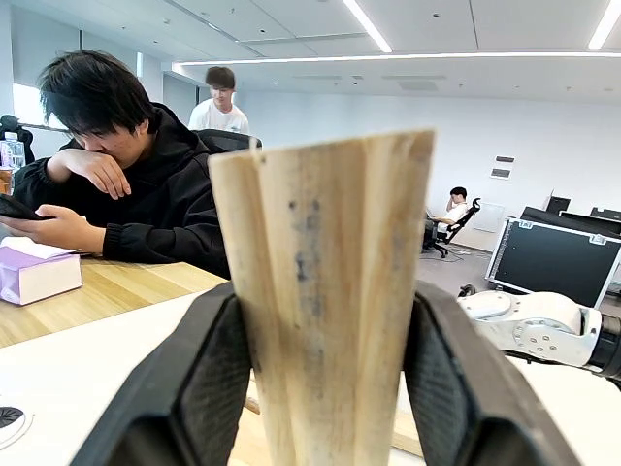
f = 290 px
(1) Compute the depth of the spot at (82, 165) in camera coordinates. In mm, please. Reply in plain English.
Solution: From where the picture was taken, the spot at (82, 165) is about 655 mm away.
(2) Report the depth difference of the spot at (44, 386) with respect to the spot at (305, 305). In mm, please. Reply in plain English.
Solution: The front-to-back separation from the spot at (305, 305) back to the spot at (44, 386) is 219 mm.
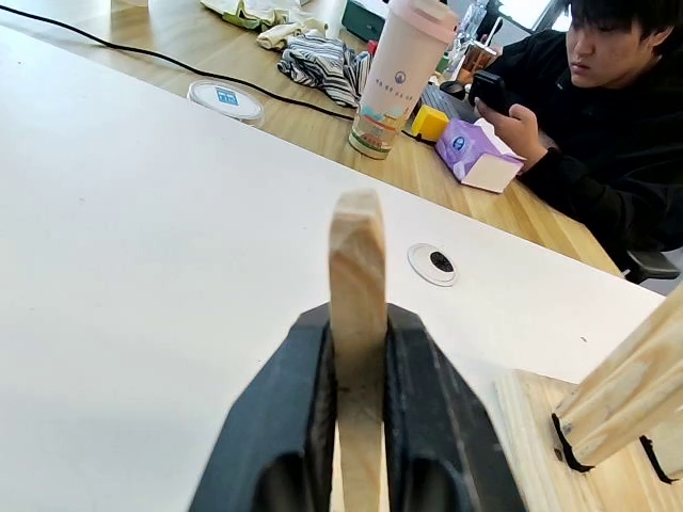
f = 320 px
(3) Compute the depth of the spot at (569, 250) in camera coordinates. In mm, please. Reply in plain English.
Solution: From where the picture was taken, the spot at (569, 250) is about 558 mm away.
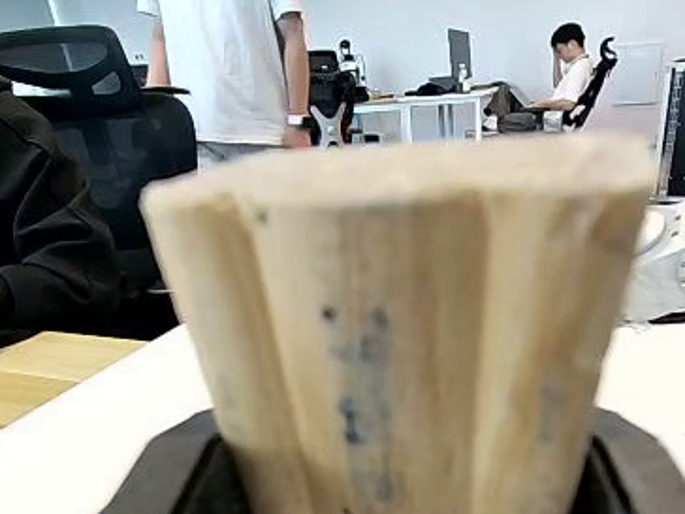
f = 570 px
(4) Compute the depth of the spot at (27, 243) in camera coordinates. In mm, please. Reply in plain English.
Solution: From where the picture was taken, the spot at (27, 243) is about 772 mm away.
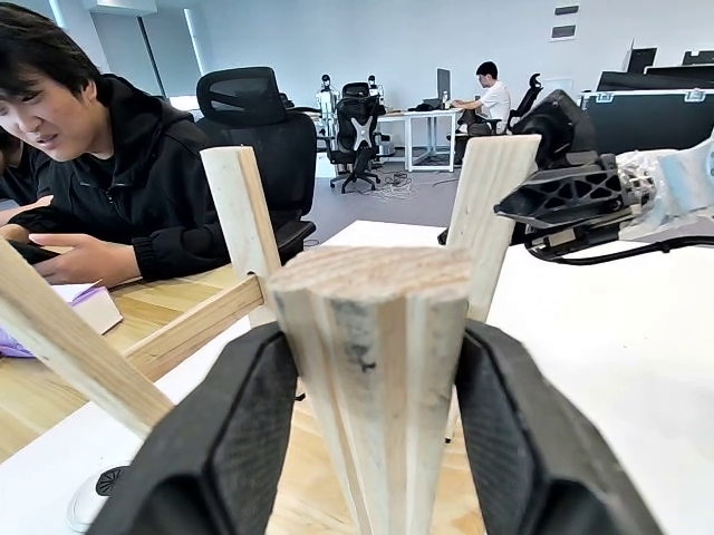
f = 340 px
(5) Compute the depth of the spot at (132, 273) in camera coordinates. In mm, please. Reply in plain English.
Solution: From where the picture was taken, the spot at (132, 273) is about 605 mm away.
